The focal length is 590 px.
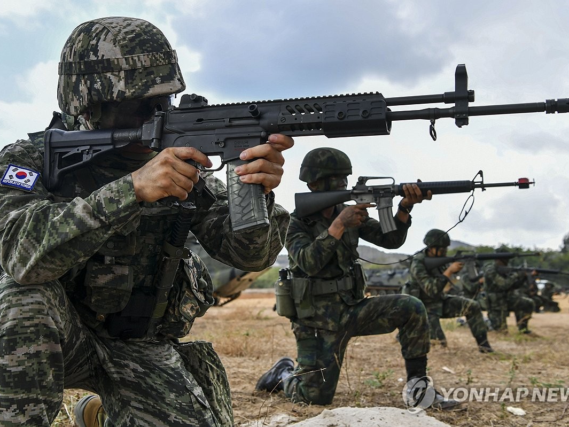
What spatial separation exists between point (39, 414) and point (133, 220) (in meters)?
0.87

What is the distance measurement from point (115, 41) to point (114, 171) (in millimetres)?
668

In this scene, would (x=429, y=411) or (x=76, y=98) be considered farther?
(x=429, y=411)

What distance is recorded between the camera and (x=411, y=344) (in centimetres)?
515

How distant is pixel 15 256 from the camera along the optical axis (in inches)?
95.2

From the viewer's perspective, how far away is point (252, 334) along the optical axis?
8.98m

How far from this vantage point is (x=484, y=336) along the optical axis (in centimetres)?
911

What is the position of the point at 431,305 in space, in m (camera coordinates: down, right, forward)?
(1.47, 2.33, 9.44)

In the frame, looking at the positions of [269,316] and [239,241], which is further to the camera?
[269,316]

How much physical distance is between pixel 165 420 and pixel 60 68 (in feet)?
6.16

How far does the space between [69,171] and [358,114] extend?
56.8 inches

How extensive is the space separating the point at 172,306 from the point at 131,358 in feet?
1.20

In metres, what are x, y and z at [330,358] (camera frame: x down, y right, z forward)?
(1.26, 0.40, 5.17)

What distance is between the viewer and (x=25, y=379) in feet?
7.64

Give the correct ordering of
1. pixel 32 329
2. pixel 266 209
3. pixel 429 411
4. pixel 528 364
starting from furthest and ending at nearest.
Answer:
pixel 528 364 > pixel 429 411 > pixel 266 209 > pixel 32 329

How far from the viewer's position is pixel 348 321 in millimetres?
5265

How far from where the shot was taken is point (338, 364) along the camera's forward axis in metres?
5.08

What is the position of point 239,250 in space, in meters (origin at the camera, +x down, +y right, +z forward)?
(0.19, -0.23, 3.05)

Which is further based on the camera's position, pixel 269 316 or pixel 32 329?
pixel 269 316

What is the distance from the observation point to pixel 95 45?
9.95 ft

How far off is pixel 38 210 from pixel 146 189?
0.46 meters

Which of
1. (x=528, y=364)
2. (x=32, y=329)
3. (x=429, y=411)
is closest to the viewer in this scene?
(x=32, y=329)

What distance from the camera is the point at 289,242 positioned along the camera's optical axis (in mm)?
5485
